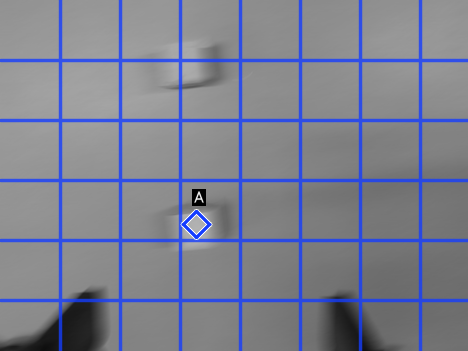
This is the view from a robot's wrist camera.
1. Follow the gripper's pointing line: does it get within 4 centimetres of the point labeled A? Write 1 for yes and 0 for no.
0
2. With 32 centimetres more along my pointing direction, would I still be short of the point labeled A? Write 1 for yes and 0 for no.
1
